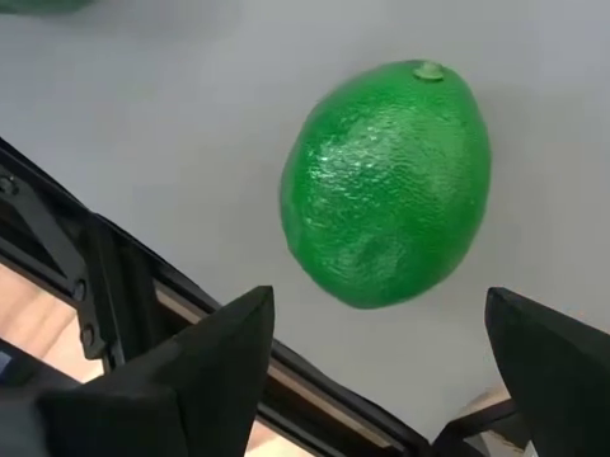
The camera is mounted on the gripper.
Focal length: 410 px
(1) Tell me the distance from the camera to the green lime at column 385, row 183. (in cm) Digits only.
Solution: 10.7
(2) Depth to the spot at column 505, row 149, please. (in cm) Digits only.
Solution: 14.8
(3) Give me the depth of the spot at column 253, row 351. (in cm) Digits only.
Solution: 9.0
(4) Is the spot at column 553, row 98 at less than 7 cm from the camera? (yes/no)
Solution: no
